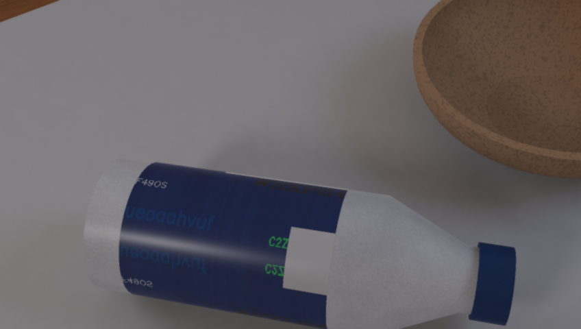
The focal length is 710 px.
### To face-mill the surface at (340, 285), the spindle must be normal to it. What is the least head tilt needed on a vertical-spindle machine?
53 degrees

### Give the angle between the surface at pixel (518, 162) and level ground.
76 degrees

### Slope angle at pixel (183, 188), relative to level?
4 degrees

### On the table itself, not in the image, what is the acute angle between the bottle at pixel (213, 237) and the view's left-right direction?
13 degrees

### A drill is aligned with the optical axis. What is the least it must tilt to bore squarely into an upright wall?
48 degrees

